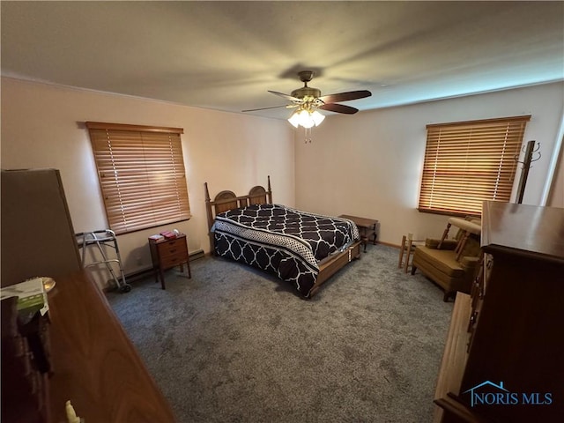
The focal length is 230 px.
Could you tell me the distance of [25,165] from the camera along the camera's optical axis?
2.23 metres

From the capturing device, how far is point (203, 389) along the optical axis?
166 centimetres

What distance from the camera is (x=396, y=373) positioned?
1.75 meters

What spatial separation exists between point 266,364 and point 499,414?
1477mm

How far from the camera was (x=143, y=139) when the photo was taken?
296cm

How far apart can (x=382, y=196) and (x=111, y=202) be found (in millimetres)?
4081

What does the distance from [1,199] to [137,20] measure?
121cm

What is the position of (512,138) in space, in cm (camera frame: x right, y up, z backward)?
(288, 91, -287)

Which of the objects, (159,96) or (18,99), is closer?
(18,99)

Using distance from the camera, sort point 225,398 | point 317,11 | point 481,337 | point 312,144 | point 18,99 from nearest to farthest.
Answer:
point 481,337 → point 317,11 → point 225,398 → point 18,99 → point 312,144

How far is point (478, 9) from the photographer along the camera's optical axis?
1.23 m

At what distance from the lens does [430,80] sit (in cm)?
242

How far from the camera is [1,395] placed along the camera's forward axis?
456 mm

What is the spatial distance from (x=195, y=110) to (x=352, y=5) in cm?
284

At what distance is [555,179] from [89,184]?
17.4 feet

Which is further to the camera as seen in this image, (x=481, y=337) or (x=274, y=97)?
(x=274, y=97)

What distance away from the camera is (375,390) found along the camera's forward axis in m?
1.63

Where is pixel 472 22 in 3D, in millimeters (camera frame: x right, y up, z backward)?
(1121, 1111, -1351)

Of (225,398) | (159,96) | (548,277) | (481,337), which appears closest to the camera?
(548,277)

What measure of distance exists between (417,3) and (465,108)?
269 centimetres

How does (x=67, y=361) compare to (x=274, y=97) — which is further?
(x=274, y=97)

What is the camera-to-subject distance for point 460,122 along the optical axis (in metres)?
3.15

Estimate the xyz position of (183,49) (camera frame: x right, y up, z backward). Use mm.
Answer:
(-676, 1112, -1581)
